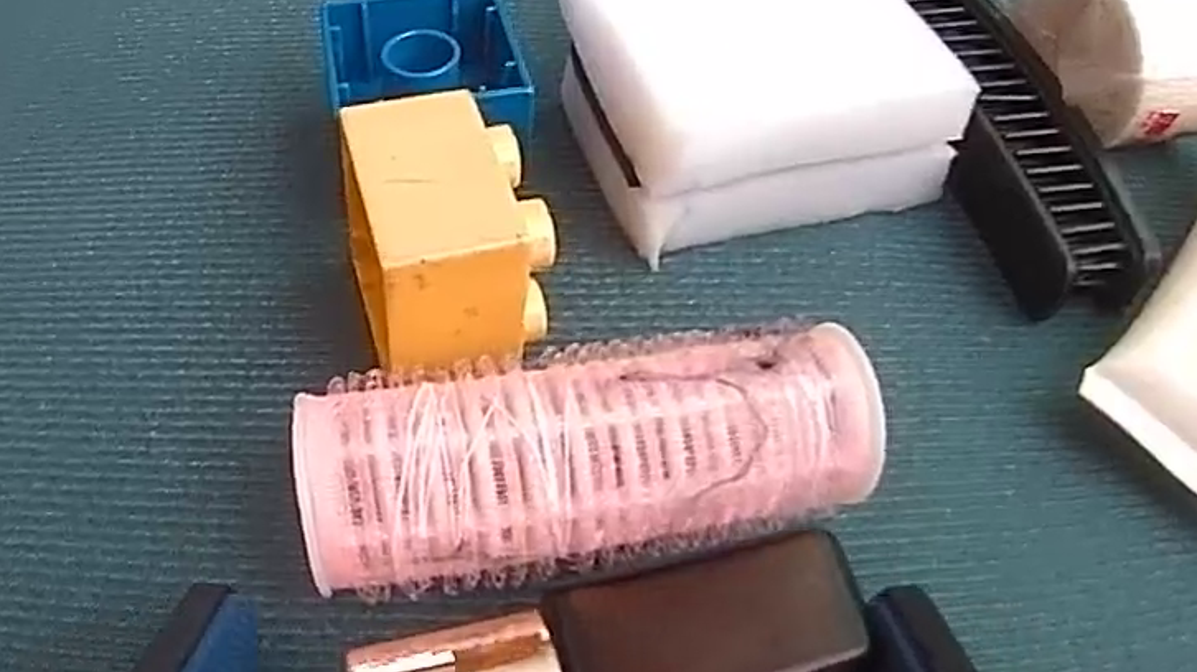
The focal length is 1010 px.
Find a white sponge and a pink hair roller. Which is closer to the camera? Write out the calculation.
White sponge: at (742, 93), depth ≈ 14.8 cm
Pink hair roller: at (615, 450), depth ≈ 11.3 cm
Comparison: 11.3 < 14.8
Closer: pink hair roller
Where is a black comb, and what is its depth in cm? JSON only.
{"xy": [1036, 190], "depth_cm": 15.8}
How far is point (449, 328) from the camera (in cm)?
13.0
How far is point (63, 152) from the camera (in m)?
0.174
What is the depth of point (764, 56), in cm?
15.3
